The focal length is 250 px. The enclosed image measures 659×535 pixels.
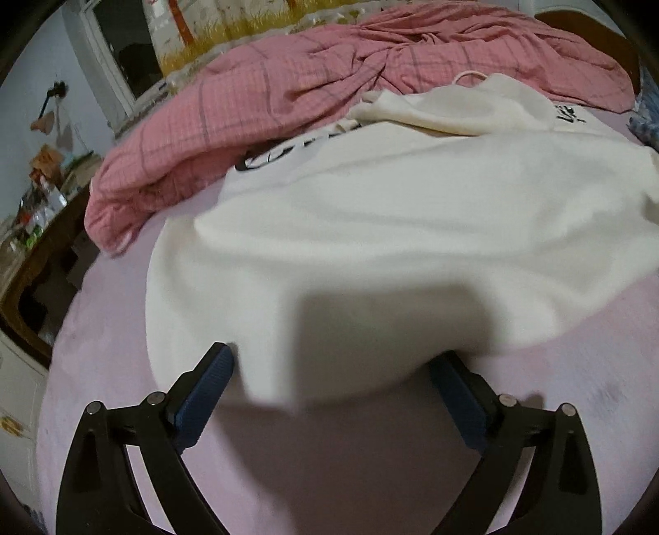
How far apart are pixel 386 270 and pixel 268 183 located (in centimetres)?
20.3

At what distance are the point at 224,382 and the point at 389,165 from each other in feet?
0.523

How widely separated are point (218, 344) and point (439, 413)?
103 millimetres

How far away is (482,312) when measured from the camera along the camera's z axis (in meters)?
0.098

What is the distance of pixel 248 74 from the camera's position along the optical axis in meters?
0.313

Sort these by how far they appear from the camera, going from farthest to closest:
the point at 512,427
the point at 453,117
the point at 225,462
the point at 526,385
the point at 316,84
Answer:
the point at 316,84 > the point at 453,117 > the point at 225,462 > the point at 526,385 > the point at 512,427

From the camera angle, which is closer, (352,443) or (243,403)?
(352,443)

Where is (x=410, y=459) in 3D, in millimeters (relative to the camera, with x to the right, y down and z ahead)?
(34, 76, 79)

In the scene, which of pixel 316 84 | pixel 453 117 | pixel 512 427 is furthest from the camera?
pixel 316 84

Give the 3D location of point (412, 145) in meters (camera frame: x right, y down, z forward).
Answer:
(0.078, -0.118, 0.202)

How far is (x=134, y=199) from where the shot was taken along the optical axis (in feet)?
1.175

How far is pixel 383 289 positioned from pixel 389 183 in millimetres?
74

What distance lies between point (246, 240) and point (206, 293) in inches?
1.72

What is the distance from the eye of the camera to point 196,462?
98mm

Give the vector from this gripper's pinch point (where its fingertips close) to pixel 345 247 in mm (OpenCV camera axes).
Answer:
(10, -49, 4)

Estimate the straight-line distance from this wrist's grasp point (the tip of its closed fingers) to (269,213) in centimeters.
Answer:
8.9

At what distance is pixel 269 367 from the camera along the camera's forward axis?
11.3cm

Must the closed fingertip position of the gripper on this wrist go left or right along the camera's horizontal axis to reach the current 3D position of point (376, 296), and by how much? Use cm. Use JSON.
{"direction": "right", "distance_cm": 2.3}

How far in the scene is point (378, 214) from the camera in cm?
14.3

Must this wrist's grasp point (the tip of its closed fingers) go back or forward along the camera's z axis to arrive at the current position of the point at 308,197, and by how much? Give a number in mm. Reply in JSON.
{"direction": "forward", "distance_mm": 29}

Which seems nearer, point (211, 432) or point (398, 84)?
point (211, 432)

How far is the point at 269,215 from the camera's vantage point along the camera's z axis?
0.160 m

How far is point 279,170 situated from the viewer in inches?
11.11

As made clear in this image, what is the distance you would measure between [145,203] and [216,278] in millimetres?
402

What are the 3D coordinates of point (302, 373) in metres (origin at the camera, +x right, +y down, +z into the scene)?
(-0.011, 0.046, 0.110)

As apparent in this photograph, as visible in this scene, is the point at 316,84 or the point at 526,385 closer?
the point at 526,385

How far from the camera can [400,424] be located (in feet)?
0.298
